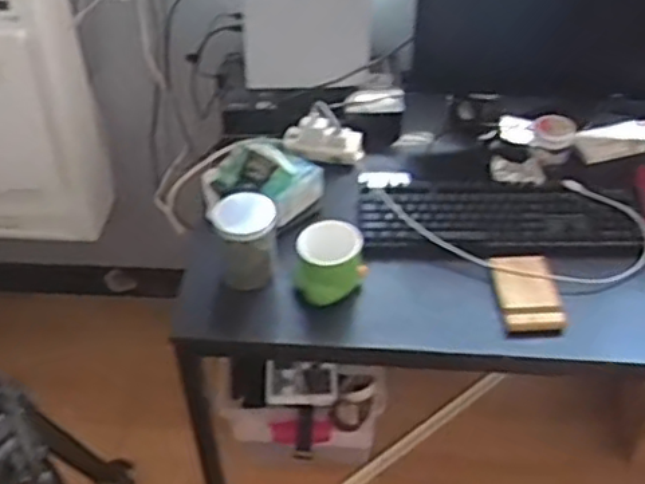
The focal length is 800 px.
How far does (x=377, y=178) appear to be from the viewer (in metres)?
1.338

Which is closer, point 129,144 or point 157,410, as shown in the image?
point 129,144

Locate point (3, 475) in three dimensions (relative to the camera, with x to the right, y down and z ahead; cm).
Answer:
(-42.7, 31.0, 109.0)

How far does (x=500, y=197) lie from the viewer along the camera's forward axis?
51.84 inches

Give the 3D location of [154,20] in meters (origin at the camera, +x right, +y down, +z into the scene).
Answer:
(-0.314, -0.414, 1.463)

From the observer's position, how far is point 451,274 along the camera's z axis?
1226 millimetres

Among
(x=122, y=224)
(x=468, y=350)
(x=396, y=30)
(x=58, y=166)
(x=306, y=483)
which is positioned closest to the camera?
(x=468, y=350)

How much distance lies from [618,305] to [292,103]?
625mm

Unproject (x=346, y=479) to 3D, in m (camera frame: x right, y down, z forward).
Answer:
(0.051, 0.511, 1.790)

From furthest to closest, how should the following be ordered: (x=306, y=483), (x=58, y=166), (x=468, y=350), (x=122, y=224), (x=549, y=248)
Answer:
1. (x=122, y=224)
2. (x=306, y=483)
3. (x=58, y=166)
4. (x=549, y=248)
5. (x=468, y=350)

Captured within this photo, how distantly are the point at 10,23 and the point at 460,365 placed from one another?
3.075 feet

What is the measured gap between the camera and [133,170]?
1.811 metres

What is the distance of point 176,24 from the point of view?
1459 mm

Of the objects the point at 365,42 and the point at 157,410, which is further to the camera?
the point at 157,410

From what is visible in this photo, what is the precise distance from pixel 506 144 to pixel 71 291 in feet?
4.340

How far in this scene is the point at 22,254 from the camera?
2.066 metres

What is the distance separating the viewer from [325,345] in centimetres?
113.3

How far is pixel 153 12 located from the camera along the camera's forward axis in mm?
1449

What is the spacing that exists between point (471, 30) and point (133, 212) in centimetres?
91.5

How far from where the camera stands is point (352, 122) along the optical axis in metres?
1.427

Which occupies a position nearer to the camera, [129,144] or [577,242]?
[577,242]

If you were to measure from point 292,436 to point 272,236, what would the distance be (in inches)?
25.49

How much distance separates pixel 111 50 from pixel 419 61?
0.608 metres
